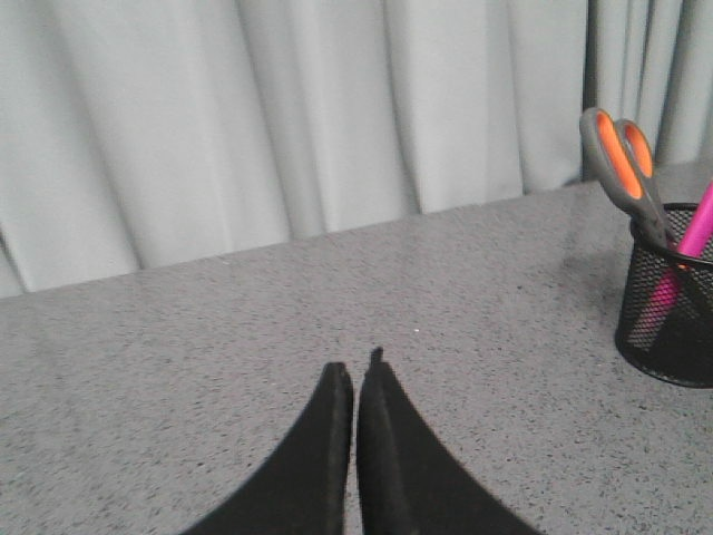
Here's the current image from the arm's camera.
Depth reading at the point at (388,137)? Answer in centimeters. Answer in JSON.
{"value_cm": 59.6}
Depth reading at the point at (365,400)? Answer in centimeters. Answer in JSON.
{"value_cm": 9.5}
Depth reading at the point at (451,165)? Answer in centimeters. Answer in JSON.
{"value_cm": 62.0}
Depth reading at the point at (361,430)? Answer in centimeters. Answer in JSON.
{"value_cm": 9.7}
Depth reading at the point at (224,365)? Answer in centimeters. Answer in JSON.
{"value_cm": 42.5}
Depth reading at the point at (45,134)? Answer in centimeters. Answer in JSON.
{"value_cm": 48.0}
